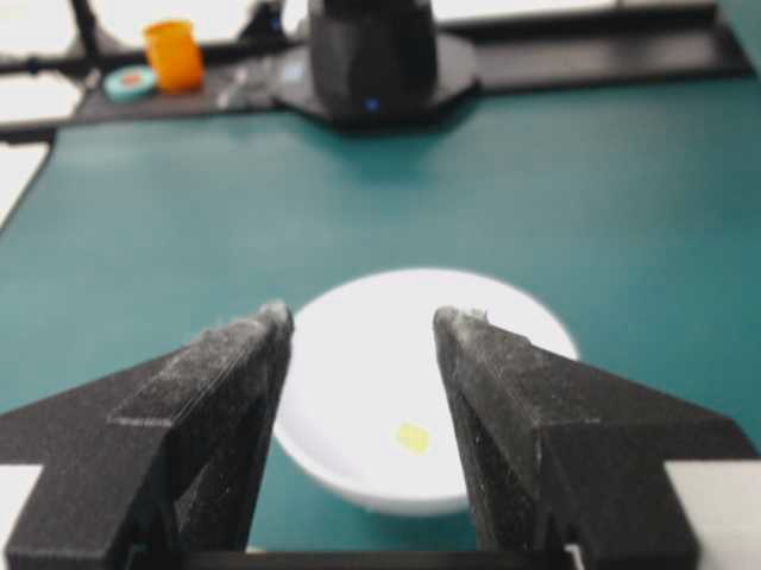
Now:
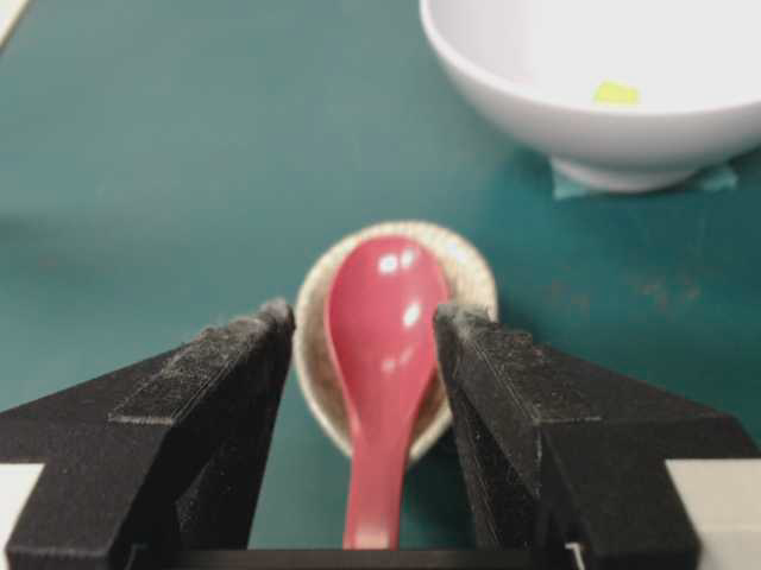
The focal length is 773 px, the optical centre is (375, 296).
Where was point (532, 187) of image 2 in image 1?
hidden
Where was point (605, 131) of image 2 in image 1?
[383, 497]
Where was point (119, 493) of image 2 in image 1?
on the gripper
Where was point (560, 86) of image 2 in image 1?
[381, 412]
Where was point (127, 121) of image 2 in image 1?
hidden
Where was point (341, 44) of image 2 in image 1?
hidden
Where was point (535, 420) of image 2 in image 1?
on the gripper
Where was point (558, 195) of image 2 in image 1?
hidden
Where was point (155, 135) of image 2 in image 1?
hidden
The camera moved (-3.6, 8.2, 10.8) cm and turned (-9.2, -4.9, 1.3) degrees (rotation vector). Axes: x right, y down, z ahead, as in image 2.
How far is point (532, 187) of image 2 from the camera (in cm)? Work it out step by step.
In image 1: hidden, so can't triangulate
Depth by eye ≈ 31.6 cm
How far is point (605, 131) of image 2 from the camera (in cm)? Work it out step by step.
In image 1: (383, 497)
Lens distortion: small
Corrected for the turn = (383, 497) rotated by (9.2, 4.9, -1.3) degrees = (451, 368)
Shift in y = 368 − 131 = 237 px
Pixels from centre = 368 − 296 = 72 px
Depth = (focal length × move down − pixels from centre × move ahead) / shift = (773 × 8.2 − 72 × 10.8) / 237 = (6338.6 − 777.6) / 237 = 5561 / 237 = 23.5 cm
